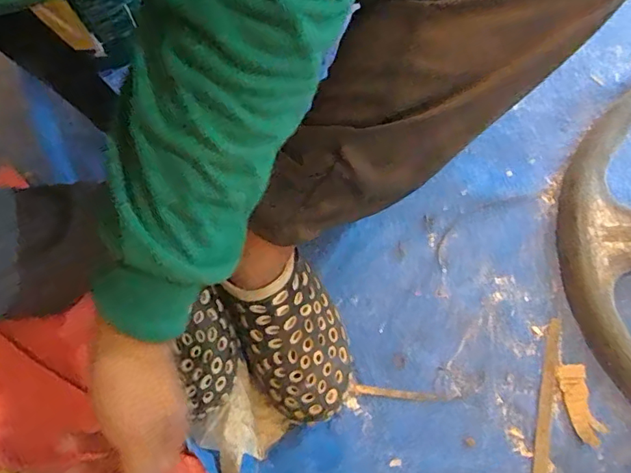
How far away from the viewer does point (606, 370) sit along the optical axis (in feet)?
1.78

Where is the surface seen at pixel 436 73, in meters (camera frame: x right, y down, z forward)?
(0.084, -0.113, 0.348)

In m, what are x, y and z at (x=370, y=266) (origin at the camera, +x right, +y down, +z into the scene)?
(0.063, 0.035, 0.572)

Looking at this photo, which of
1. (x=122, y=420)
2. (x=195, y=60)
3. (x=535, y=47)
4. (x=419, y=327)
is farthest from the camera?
(x=419, y=327)

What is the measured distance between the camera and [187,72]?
0.25 metres

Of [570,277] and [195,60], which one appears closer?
[195,60]

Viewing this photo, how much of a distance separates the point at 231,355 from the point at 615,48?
60.3 cm

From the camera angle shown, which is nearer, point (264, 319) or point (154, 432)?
point (154, 432)

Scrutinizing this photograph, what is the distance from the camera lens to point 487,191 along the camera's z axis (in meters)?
0.59

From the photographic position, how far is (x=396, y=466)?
51.5 cm

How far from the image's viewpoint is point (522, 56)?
1.102ft

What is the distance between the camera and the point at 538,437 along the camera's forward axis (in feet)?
1.72

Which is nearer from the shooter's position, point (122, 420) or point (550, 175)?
point (122, 420)

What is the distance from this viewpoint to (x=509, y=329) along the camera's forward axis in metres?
0.55

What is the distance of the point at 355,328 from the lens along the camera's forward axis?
55.7 cm

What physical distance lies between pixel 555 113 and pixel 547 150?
0.05 m

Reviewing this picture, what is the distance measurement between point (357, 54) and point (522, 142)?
0.34 m

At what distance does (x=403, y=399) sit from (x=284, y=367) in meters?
0.14

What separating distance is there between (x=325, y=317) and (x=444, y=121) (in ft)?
0.79

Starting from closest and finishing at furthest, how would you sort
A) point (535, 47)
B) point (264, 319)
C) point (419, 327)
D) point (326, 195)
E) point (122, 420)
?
point (122, 420) → point (535, 47) → point (326, 195) → point (264, 319) → point (419, 327)

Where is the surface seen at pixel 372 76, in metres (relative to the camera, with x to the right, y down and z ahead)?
(0.041, -0.114, 0.354)

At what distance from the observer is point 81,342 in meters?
0.54

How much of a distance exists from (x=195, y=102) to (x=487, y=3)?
18.9cm
